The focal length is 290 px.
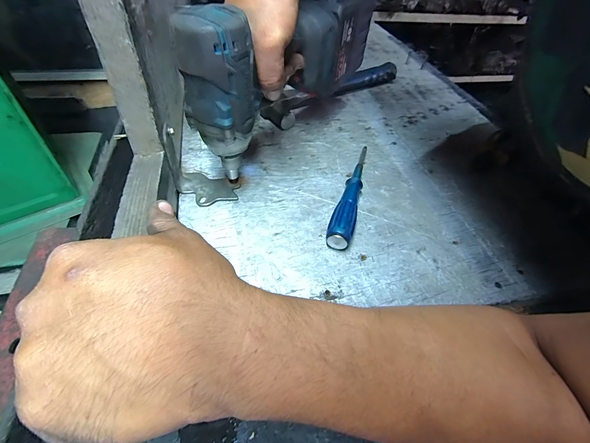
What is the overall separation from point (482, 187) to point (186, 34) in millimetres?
404

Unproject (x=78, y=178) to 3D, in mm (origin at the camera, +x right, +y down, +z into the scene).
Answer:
(-343, -67, 454)

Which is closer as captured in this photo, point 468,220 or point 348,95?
point 468,220

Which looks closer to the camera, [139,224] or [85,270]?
[85,270]

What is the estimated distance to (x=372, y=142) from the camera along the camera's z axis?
46.1cm

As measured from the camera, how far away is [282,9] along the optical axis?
0.25 m

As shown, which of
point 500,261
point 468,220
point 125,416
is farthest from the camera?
point 468,220

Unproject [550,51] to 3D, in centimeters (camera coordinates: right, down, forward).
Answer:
(21.8, -14.5, 24.5)

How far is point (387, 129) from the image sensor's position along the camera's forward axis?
0.49 meters

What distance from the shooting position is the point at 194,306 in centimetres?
13.5

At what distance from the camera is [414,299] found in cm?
27.9

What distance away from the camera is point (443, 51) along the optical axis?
1.87 m

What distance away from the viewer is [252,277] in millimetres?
281

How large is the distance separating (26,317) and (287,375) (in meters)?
0.12

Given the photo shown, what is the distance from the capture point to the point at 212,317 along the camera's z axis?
133mm

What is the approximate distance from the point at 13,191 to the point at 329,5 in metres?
0.46

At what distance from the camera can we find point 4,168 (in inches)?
13.72

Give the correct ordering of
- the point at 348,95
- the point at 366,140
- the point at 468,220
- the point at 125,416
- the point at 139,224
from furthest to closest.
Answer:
the point at 348,95 → the point at 366,140 → the point at 468,220 → the point at 139,224 → the point at 125,416

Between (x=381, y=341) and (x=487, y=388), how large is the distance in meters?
0.06

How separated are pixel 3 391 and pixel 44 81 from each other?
21.46 inches

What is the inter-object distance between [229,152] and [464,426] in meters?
0.28

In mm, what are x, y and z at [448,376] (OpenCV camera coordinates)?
(83, 84, 155)

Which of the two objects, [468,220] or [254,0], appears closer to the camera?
[254,0]
